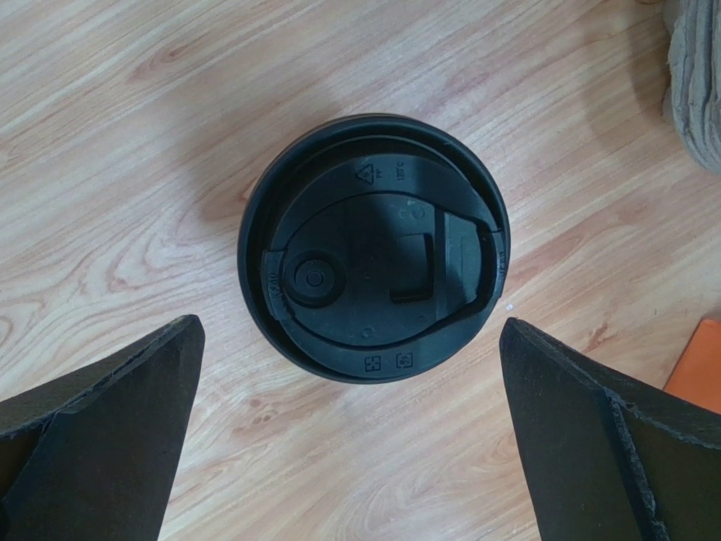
In the real world, how wide is the black lid near (373, 242)?
approx. 0.081 m
